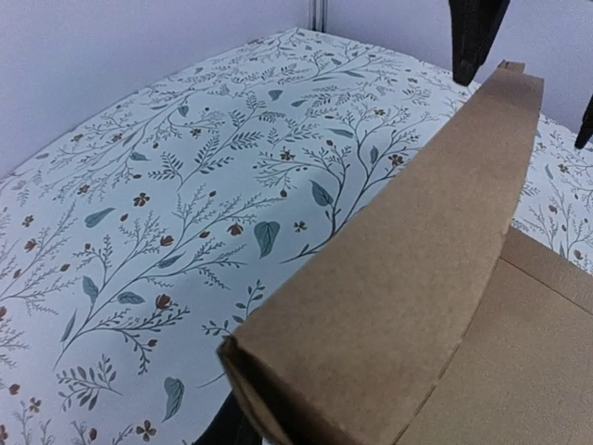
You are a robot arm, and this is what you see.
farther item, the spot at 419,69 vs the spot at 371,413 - The spot at 419,69.
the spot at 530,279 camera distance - 195mm.
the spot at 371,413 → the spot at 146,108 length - 438mm.
